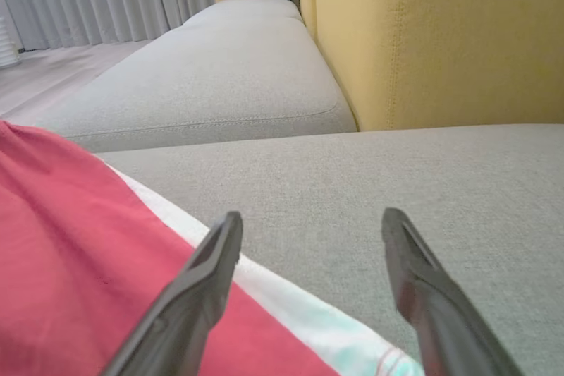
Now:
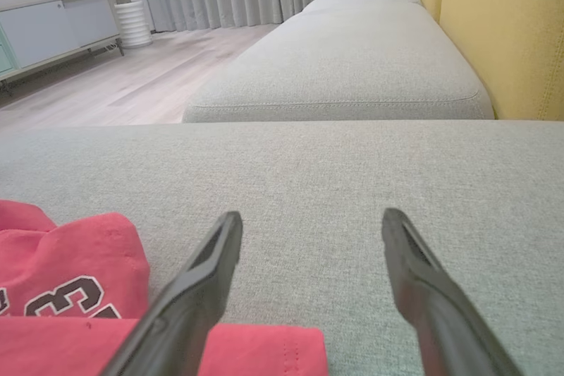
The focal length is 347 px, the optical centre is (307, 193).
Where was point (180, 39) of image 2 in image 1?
[54, 58]
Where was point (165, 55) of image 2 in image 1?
[36, 76]
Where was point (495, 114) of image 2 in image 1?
[357, 124]
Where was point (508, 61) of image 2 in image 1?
[359, 74]
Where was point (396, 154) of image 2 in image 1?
[222, 182]
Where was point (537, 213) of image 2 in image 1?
[342, 234]
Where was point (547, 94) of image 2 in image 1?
[391, 103]
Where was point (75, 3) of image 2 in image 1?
out of view
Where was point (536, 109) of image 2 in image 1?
[385, 118]
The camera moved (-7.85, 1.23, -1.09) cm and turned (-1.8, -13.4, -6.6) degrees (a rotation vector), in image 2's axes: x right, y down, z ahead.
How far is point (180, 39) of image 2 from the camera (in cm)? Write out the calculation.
Same point in image 1: (54, 58)
Lens distortion: small
Corrected for the turn = (54, 58) rotated by (1.8, 13.4, 6.6) degrees = (174, 42)
Shift in x = 174 - 180 = -6 px, too small to triangulate
Estimated depth ~ 331.5 cm
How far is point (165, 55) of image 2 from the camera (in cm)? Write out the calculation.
Same point in image 1: (36, 76)
Lens distortion: too large to triangulate
Estimated depth ~ 272.1 cm
